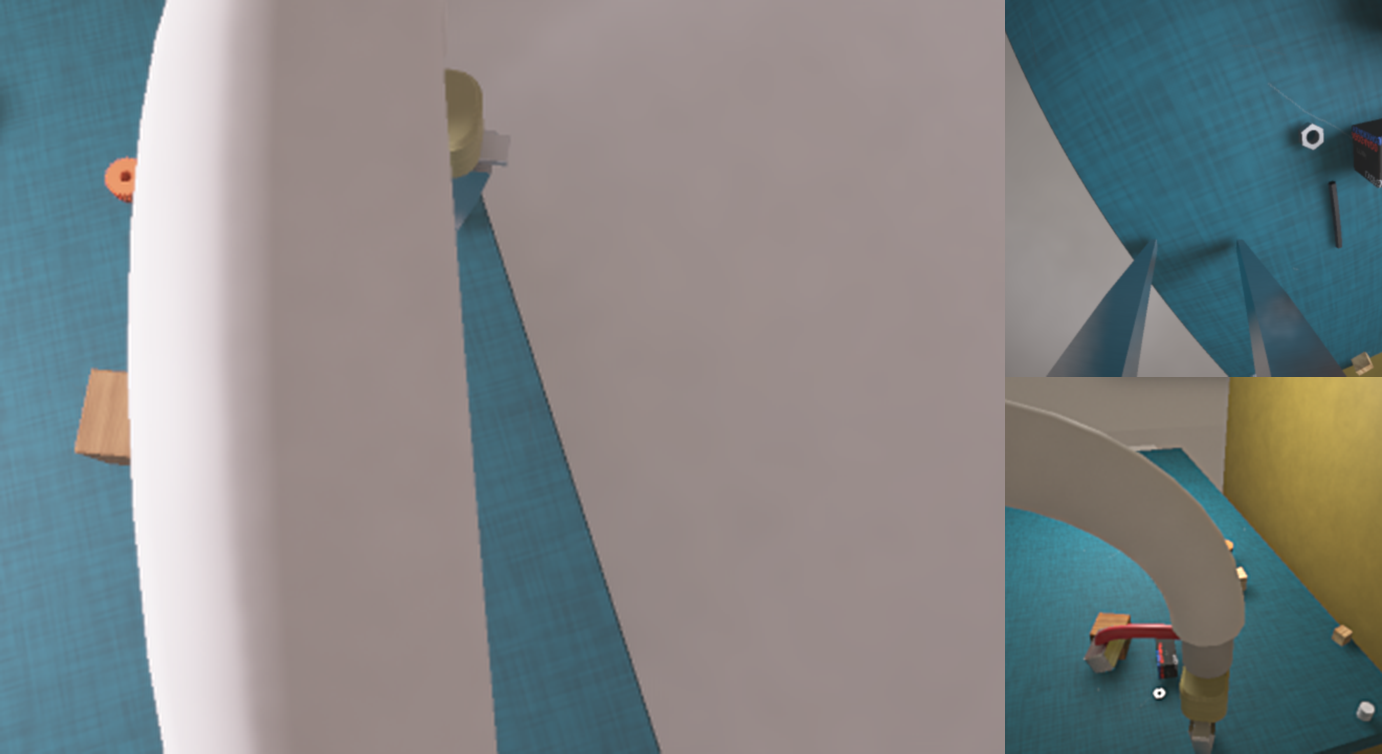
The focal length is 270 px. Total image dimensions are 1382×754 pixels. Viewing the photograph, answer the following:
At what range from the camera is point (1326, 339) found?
232 millimetres

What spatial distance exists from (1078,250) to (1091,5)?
120.8 centimetres

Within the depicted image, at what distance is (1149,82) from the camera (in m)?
0.133

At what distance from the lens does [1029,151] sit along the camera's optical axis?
37.49 inches

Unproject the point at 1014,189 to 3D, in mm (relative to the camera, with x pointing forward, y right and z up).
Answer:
(1027, -799, -7)

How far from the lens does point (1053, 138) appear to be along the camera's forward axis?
3.059 ft

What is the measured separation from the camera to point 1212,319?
210 mm

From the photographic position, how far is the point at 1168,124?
143 millimetres

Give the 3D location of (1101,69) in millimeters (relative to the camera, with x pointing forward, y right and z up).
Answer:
(130, -49, 63)

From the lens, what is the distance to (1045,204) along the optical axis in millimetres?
1055

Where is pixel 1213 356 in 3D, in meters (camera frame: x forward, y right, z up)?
(0.238, 0.021, -0.170)

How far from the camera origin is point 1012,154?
0.957m

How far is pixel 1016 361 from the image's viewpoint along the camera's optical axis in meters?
1.786
